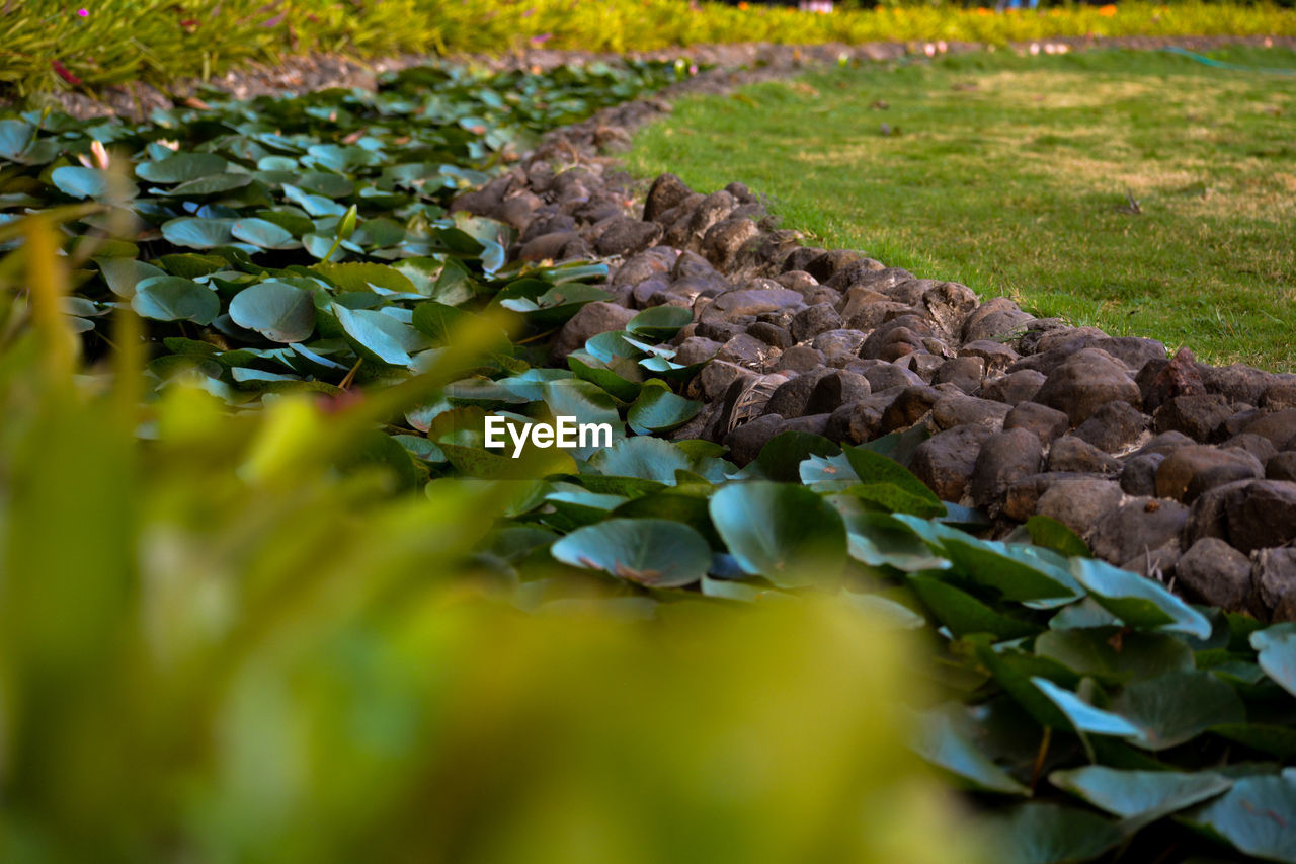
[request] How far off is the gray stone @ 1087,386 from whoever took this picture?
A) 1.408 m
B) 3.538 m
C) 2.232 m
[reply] C) 2.232 m
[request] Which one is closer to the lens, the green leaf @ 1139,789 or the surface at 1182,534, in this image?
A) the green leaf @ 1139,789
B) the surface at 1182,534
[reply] A) the green leaf @ 1139,789
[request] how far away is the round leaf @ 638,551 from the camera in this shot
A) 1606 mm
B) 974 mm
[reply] A) 1606 mm
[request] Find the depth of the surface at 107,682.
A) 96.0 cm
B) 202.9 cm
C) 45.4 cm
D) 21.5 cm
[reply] A) 96.0 cm
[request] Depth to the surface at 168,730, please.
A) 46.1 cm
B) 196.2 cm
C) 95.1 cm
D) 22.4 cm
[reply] C) 95.1 cm
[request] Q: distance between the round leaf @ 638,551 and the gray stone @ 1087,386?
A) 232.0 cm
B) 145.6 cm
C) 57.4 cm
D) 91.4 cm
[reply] D) 91.4 cm
